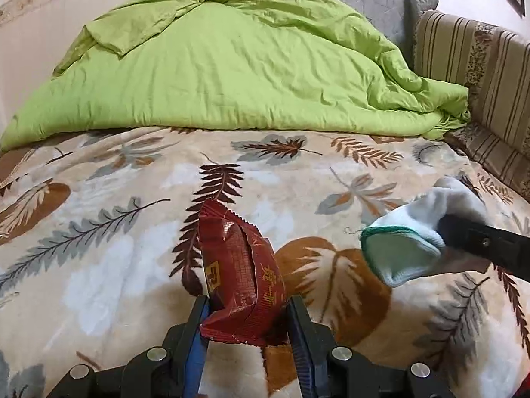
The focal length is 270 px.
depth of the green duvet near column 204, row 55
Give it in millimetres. 470 millimetres
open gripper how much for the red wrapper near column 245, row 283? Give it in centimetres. 3 centimetres
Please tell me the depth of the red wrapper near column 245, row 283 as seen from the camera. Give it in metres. 0.11 metres
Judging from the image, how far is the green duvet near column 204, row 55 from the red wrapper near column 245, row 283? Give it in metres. 0.55 metres
